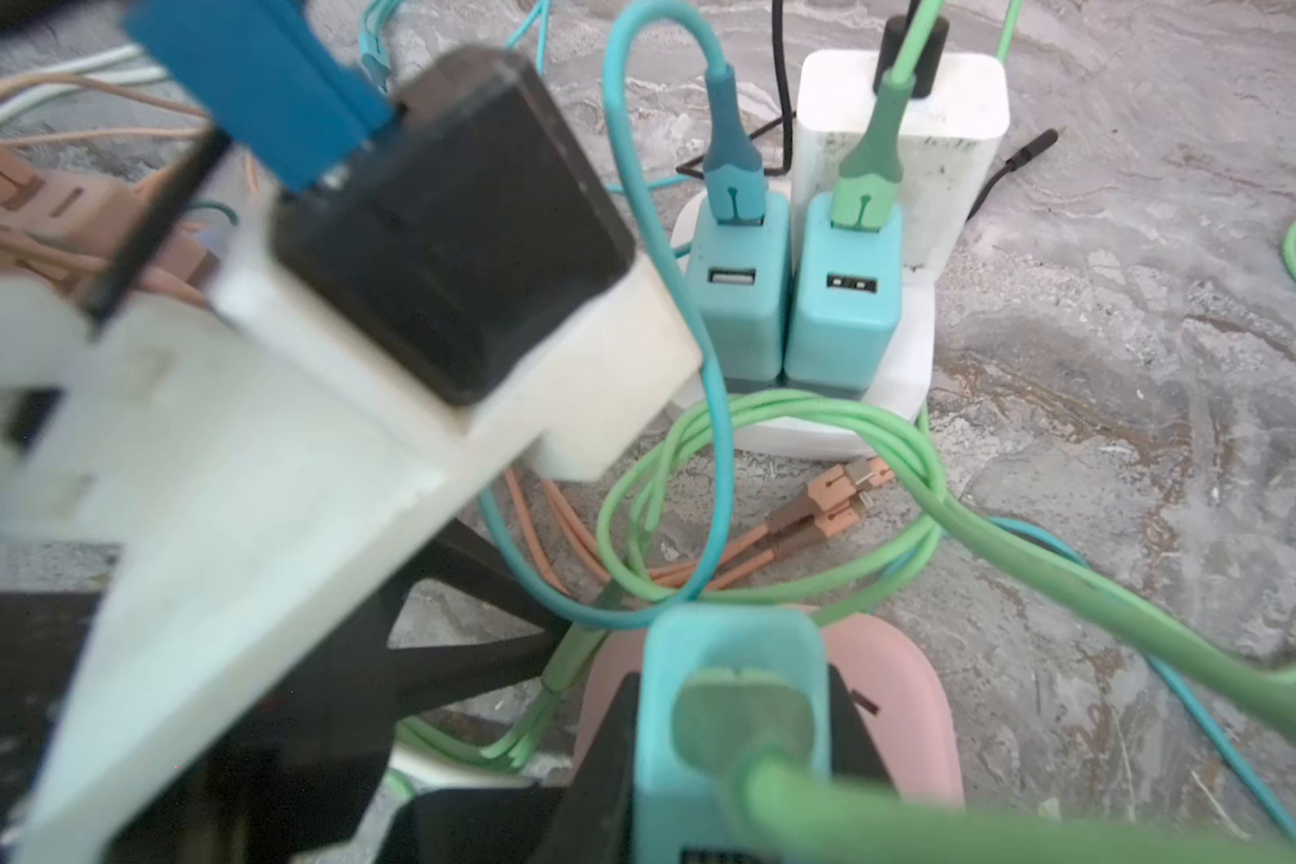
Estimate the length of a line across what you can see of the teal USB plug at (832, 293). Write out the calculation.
Actual size ~ 2.6 cm
Edge pixels: (795, 287), (901, 304)
Size in pixels = sqrt((901 - 795)**2 + (304 - 287)**2) = 107 px
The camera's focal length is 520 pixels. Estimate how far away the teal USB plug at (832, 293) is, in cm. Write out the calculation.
Depth = focal length * actual size / size in pixels = 520 * 2.6 / 107 = 12.6 cm
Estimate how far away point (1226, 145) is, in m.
0.23
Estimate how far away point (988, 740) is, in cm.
15.6
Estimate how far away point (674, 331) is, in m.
0.07
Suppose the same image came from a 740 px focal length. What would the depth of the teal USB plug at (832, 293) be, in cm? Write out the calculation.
Depth = focal length * actual size / size in pixels = 740 * 2.6 / 107 = 18.0 cm
